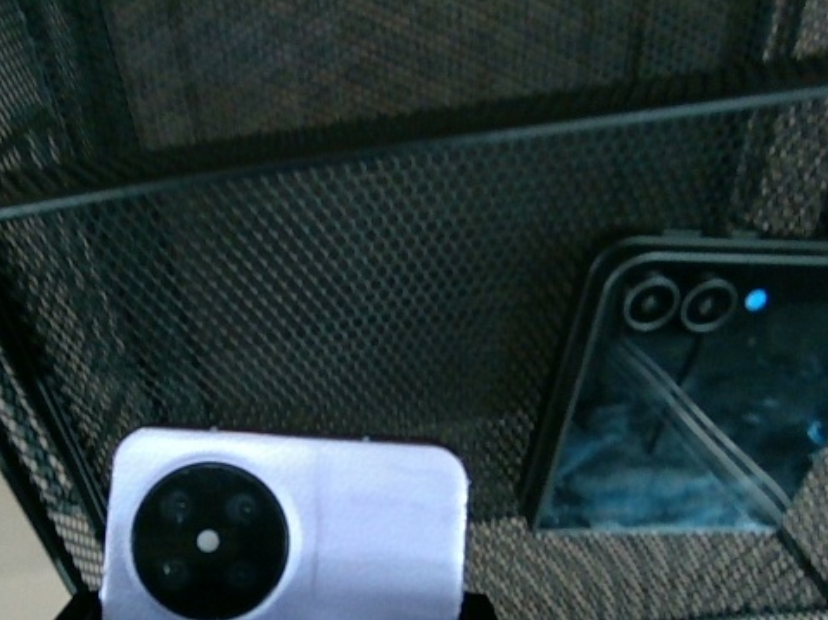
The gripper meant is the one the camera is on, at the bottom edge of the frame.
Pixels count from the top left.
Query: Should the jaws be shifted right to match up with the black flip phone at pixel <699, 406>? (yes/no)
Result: Yes.
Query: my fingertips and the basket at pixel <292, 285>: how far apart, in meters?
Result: That's about 0.159 meters.
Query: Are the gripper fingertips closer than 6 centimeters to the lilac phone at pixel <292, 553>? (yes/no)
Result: Yes.
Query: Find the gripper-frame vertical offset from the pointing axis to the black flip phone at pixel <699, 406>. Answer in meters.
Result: It's 0.049 meters up in the gripper's frame.
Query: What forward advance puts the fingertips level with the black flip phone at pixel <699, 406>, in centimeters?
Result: 1.6 centimeters from the fingertips.
